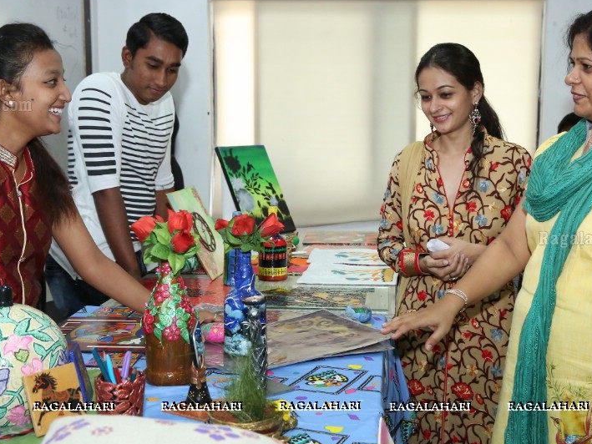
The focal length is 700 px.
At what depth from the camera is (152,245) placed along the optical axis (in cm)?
147

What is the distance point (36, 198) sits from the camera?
1799 mm

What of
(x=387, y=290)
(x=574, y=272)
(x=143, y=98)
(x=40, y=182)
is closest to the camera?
(x=574, y=272)

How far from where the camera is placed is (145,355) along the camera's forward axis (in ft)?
5.13

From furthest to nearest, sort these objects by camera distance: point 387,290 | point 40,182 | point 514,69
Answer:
point 514,69 → point 387,290 → point 40,182

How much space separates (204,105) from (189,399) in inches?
122

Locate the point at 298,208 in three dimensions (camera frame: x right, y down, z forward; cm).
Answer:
(2, -8, 426)

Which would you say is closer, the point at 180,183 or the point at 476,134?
the point at 476,134

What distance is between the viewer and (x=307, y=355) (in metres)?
1.61

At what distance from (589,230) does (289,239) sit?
161cm

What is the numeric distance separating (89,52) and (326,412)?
3.23 m

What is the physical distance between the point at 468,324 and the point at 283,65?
2.35 metres

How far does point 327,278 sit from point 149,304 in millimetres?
1102

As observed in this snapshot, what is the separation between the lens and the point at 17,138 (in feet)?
5.70

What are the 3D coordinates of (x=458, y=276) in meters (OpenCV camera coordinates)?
(0.52, 0.18, 2.22)

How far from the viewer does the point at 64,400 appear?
121 centimetres

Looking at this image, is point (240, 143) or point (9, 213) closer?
point (9, 213)

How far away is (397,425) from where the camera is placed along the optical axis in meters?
2.01

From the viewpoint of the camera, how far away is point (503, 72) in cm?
399

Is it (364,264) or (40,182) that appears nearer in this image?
(40,182)

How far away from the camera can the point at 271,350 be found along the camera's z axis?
64.7 inches

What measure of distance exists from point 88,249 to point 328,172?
8.13 ft

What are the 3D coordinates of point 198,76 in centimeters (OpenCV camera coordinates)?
(-57, -86, 414)
